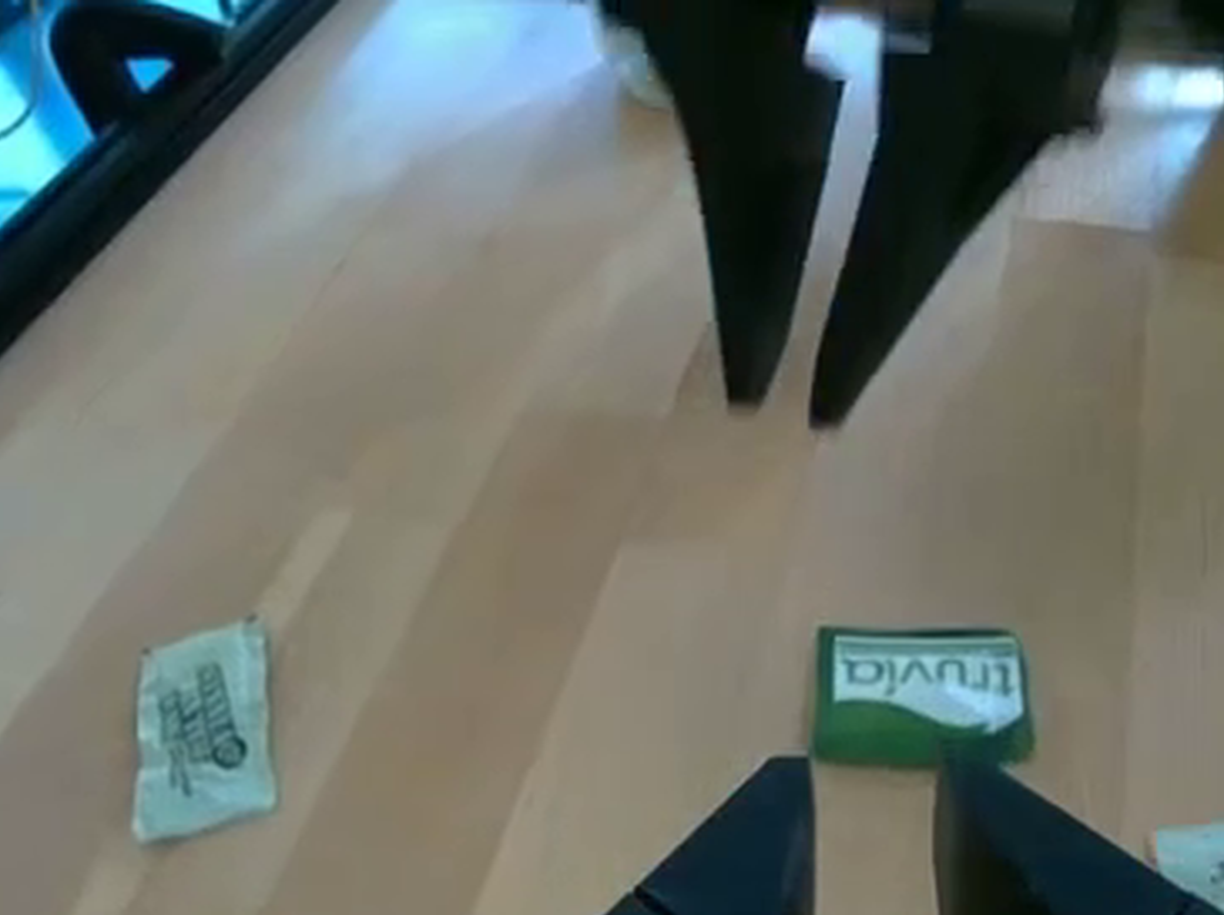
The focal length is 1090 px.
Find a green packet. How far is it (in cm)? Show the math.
Position in the image: (923, 695)
Opposite edges: (812, 697), (1027, 701)
Size in the image = √((1027 - 812)² + (701 - 697)²) = 215 px
True size ≈ 5.3 cm
Distance = focal length × true size / size in the image = 1090 × 5.3 / 215 = 26.9 cm
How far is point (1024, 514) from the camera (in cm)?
30.8
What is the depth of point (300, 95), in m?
0.470
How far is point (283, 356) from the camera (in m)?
0.367
